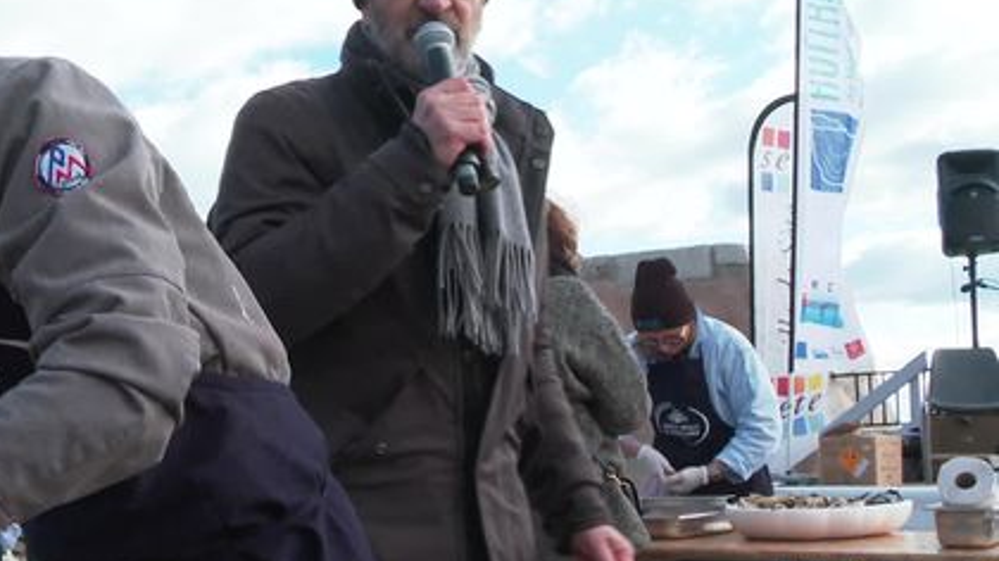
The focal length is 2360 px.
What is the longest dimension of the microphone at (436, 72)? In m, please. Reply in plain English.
Looks like 0.24 m.
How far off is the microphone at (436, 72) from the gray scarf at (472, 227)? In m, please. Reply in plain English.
My estimate is 0.22 m.
